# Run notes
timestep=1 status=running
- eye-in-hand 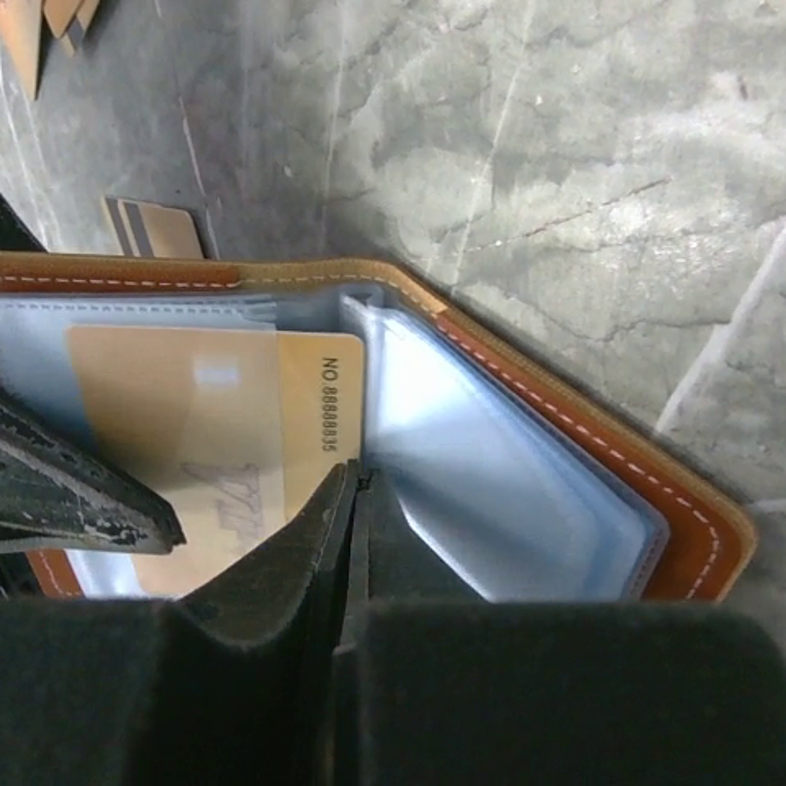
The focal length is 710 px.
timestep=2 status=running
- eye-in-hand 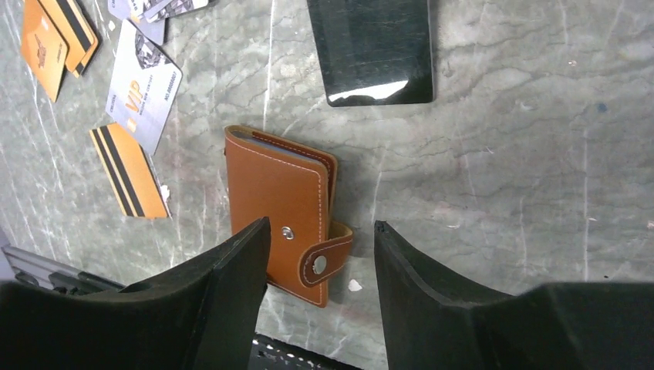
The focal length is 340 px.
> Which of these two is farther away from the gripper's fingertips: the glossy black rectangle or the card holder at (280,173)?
The glossy black rectangle.
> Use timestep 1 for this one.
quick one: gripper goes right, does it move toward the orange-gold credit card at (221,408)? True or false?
False.
